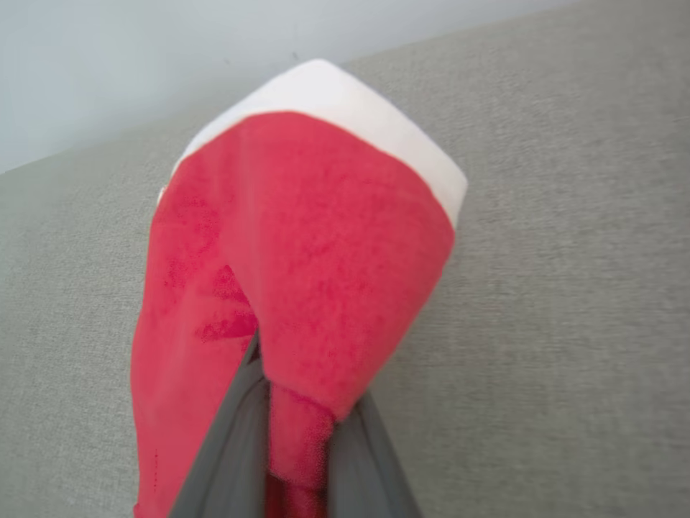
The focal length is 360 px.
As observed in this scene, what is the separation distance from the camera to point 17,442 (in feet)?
0.684

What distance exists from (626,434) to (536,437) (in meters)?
0.030

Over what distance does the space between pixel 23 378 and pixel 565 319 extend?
1.102ft

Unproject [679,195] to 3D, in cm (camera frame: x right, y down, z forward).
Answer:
(14.7, -2.8, 16.7)

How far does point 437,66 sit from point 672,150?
0.460ft

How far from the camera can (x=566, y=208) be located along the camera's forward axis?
0.178 m

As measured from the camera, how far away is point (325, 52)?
16.45 inches

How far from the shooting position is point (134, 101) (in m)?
0.504

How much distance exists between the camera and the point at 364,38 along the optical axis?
401 millimetres

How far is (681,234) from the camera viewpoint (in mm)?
160

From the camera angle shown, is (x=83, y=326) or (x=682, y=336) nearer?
(x=682, y=336)

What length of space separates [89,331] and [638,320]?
29.9 cm

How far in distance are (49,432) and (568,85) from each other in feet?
1.238

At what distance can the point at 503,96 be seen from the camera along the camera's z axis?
22.0cm

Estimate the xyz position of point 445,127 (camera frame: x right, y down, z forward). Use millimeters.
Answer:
(59, -78, 219)

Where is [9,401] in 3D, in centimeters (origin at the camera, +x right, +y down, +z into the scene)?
(-24.1, 10.3, 22.3)

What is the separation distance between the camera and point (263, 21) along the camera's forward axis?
0.388 m

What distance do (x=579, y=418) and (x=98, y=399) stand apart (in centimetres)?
24.7

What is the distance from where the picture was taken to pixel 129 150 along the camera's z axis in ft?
1.033

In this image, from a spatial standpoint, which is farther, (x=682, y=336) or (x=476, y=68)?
(x=476, y=68)

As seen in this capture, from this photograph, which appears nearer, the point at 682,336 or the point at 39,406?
the point at 682,336
